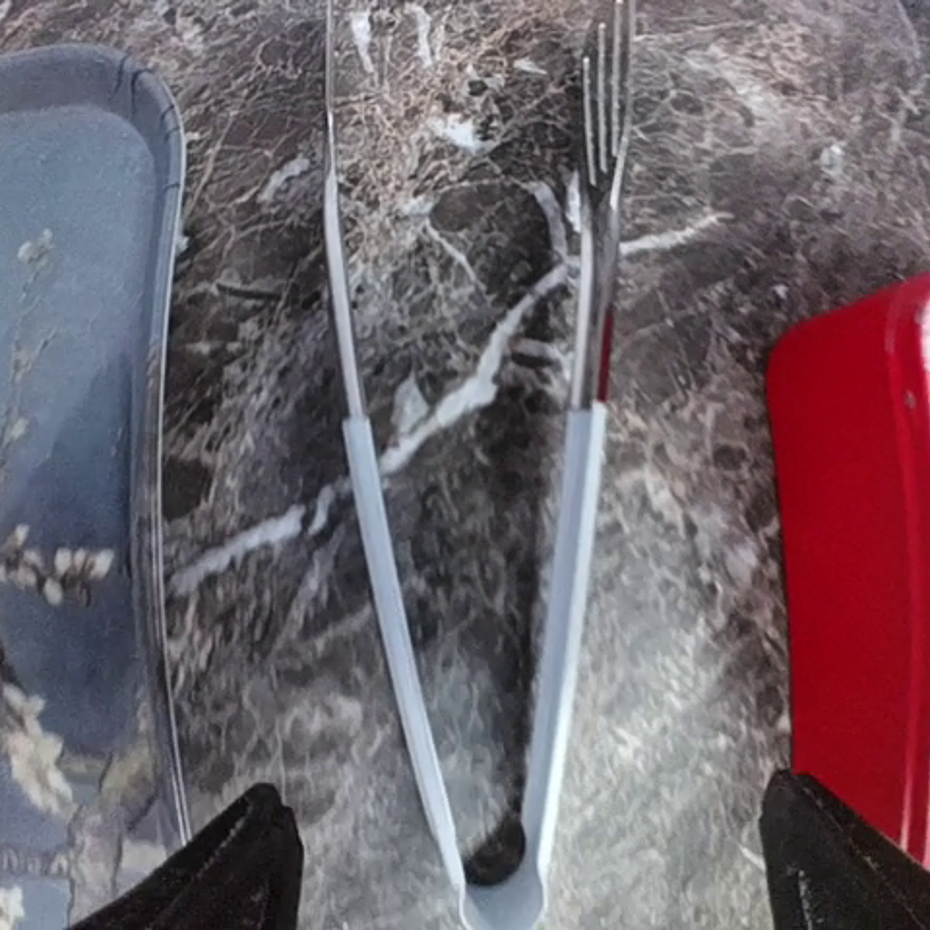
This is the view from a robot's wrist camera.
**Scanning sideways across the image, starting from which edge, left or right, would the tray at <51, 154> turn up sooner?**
left

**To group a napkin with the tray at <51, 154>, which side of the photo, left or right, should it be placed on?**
left

